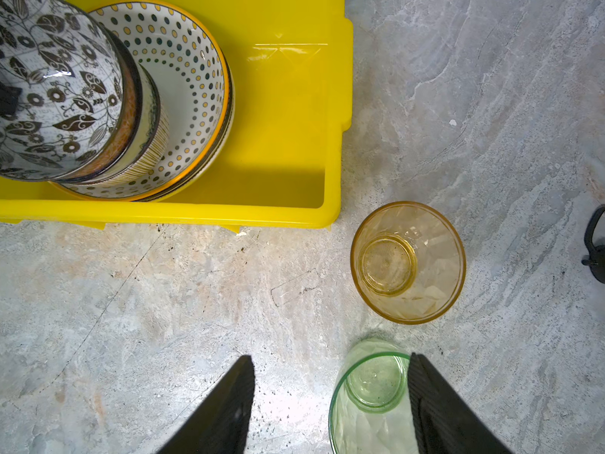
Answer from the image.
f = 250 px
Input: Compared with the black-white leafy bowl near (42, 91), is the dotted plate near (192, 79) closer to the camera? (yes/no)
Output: No.
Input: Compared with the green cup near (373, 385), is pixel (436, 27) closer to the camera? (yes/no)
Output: No.
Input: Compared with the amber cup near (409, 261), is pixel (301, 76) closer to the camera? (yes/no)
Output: No.
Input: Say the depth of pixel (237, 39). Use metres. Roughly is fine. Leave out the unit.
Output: 0.32
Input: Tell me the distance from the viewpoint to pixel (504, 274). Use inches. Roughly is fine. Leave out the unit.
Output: 10
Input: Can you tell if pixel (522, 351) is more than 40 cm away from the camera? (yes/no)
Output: No.
